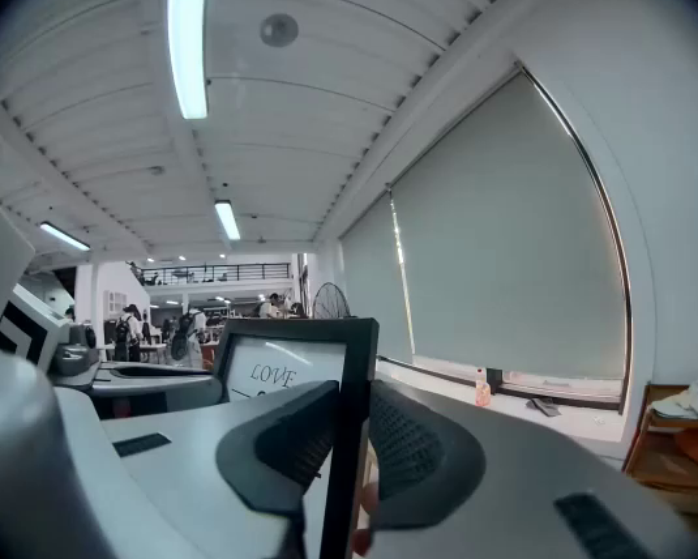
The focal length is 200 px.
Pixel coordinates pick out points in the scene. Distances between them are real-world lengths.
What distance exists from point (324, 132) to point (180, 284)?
17.418 ft

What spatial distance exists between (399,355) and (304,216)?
333.9 centimetres

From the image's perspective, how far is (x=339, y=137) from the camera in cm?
219.3

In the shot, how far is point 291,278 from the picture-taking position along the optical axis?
4.846m

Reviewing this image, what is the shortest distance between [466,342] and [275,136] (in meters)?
3.066

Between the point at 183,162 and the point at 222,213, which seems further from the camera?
the point at 222,213

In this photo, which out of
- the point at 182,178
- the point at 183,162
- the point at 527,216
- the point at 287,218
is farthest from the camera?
the point at 287,218

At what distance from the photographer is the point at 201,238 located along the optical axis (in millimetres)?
4051

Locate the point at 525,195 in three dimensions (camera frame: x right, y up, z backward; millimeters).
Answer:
(1279, 618, -1091)

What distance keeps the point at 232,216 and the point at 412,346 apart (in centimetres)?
331.5

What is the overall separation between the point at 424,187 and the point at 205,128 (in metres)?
2.610

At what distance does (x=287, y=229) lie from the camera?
4.457 metres

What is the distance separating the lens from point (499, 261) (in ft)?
4.392

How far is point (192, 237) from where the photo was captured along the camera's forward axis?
3.899 metres

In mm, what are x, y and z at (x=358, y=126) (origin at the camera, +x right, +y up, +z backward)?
(104, 1842, -2033)

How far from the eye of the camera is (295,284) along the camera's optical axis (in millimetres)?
4667

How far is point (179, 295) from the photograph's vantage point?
15.068 ft

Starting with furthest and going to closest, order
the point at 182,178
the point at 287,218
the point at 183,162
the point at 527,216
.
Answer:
the point at 287,218 → the point at 182,178 → the point at 183,162 → the point at 527,216

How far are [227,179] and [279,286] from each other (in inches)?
110.15

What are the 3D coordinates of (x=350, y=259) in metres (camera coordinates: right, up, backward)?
(0.026, 0.412, -4.003)

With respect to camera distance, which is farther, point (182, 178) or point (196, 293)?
point (196, 293)

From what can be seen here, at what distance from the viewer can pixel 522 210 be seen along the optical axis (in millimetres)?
1129
